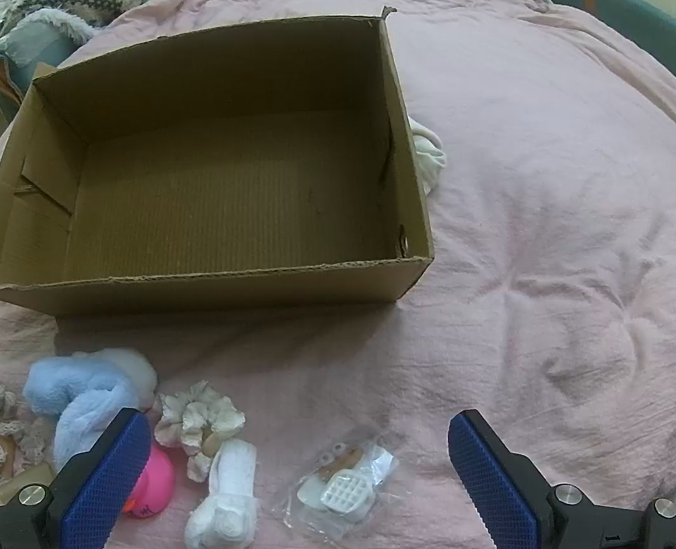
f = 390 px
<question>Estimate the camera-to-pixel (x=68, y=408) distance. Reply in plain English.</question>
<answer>About 16.2 centimetres.</answer>
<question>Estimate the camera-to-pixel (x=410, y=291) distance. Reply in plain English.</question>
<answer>About 27.3 centimetres.</answer>
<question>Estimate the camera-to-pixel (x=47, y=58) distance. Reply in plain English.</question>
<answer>About 46.9 centimetres.</answer>
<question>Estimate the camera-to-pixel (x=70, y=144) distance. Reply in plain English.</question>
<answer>About 28.6 centimetres.</answer>
